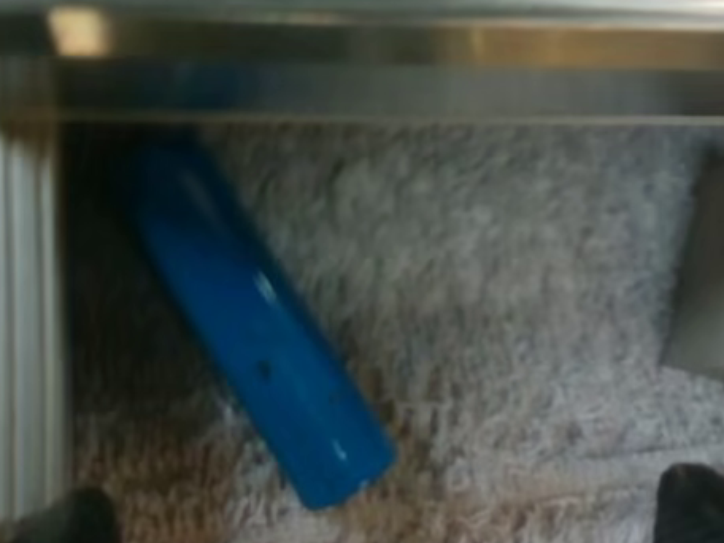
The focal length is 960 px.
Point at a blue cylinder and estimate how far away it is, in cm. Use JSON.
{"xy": [242, 305], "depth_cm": 15.3}
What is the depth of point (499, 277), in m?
0.178
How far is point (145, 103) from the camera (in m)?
0.136
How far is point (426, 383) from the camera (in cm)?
17.2
